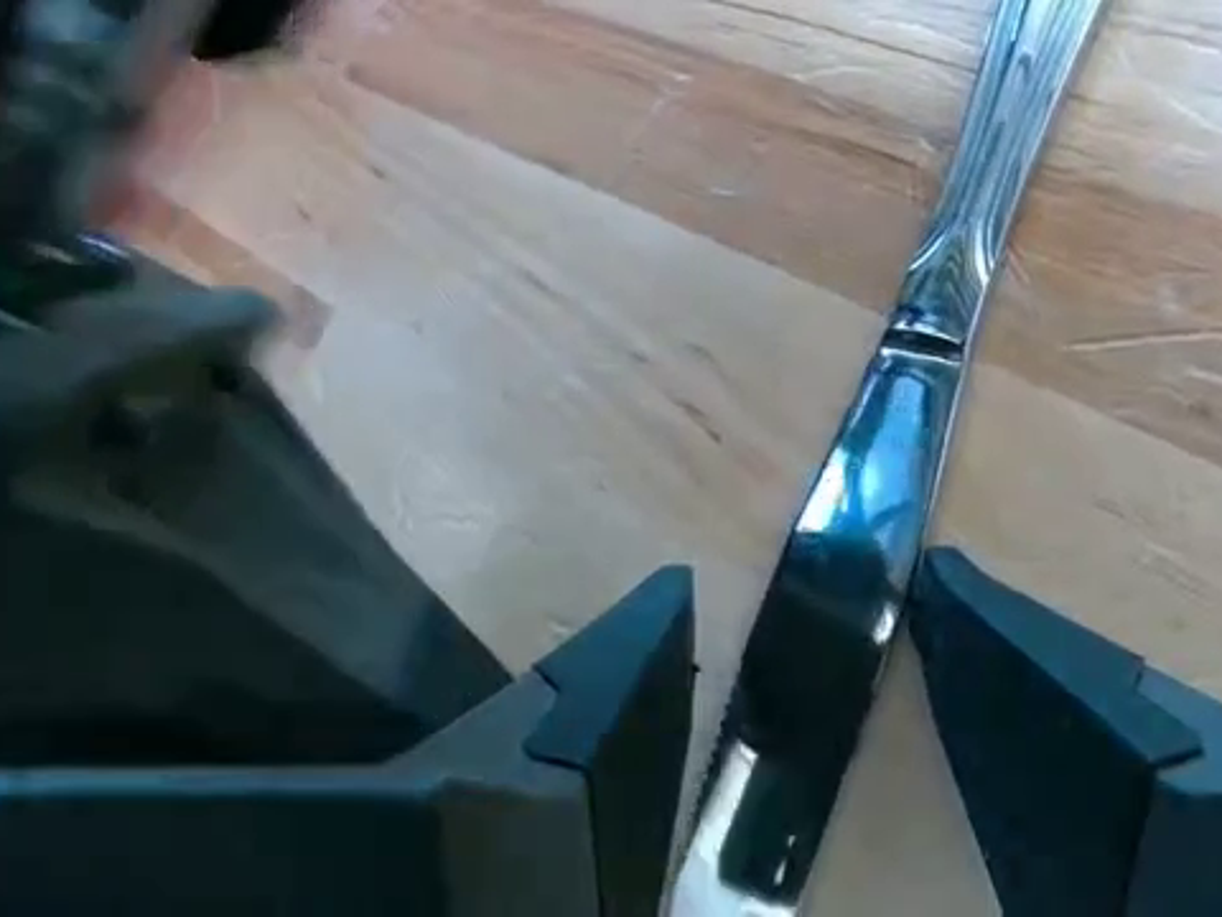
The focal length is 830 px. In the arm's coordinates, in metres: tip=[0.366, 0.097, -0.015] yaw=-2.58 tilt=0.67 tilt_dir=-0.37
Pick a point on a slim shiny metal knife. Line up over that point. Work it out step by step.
Slim shiny metal knife: at (907, 424)
Spot straight below the gripper: (819, 602)
Offset right in the picture ~ 0.013 m
Offset up in the picture ~ 0.023 m
Picture right, in the arm's axes = (cos(yaw), sin(yaw)) = (cos(-2.58), sin(-2.58)) = (-0.846, -0.533)
Picture up, in the arm's axes = (-sin(yaw), cos(yaw)) = (0.533, -0.846)
Move = offset right * picture right + offset up * picture up = 0.013 * (-0.846, -0.533) + 0.023 * (0.533, -0.846) = (0.001, -0.026) m
New position = tip + move = (0.366, 0.097) + (0.001, -0.026) = (0.367, 0.071) m
Distance to move = sqrt(0.001**2 + (-0.026)**2) = 0.026 m
Lined up to begin with (within 0.02 m)? 0.026 >= 0.02, so no
